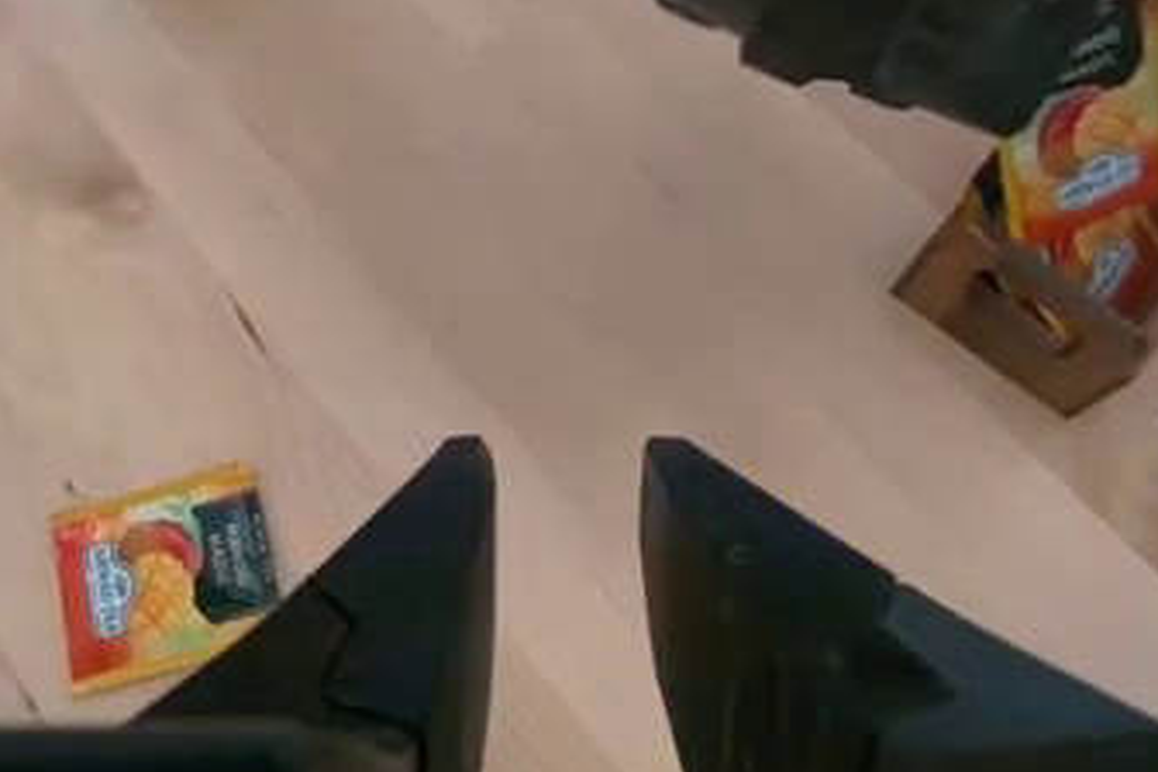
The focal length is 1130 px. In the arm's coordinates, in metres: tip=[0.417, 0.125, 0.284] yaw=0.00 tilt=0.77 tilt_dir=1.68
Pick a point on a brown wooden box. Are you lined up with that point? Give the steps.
Brown wooden box: pixel (963, 284)
Where the gripper would land, going straight down: (600, 695)
Error right in the picture ~ 0.132 m
Error up in the picture ~ 0.135 m
Picture right, in the arm's axes = (cos(yaw), sin(yaw)) = (cos(0.00), sin(0.00)) = (1.000, 0.000)
Picture up, in the arm's axes = (-sin(yaw), cos(yaw)) = (0.000, 1.000)
Move = error right * picture right + error up * picture up = 0.132 * (1.000, 0.000) + 0.135 * (0.000, 1.000) = (0.132, 0.135) m
Goal = tip + move = (0.417, 0.125) + (0.132, 0.135) = (0.549, 0.260) m
Distance to move = sqrt(0.132**2 + 0.135**2) = 0.189 m
Lined up (within 0.02 m)? 0.189 >= 0.02, so no
